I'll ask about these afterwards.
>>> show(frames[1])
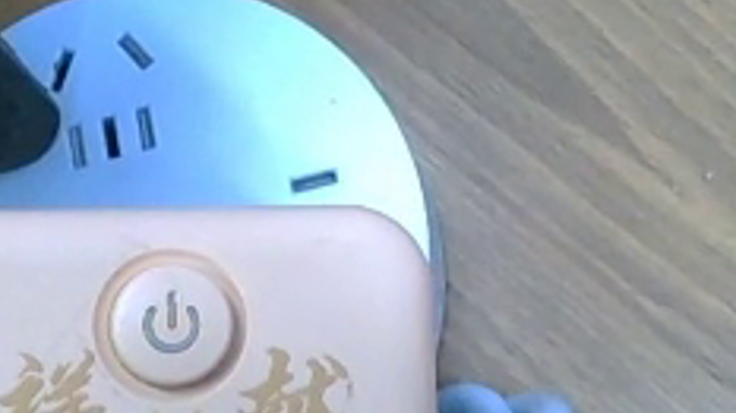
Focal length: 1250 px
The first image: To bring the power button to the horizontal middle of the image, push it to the right.
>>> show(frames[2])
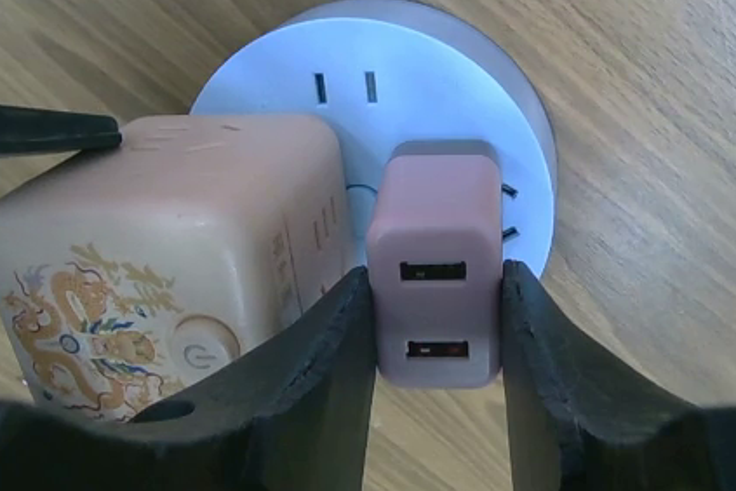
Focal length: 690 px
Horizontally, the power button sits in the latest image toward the left.
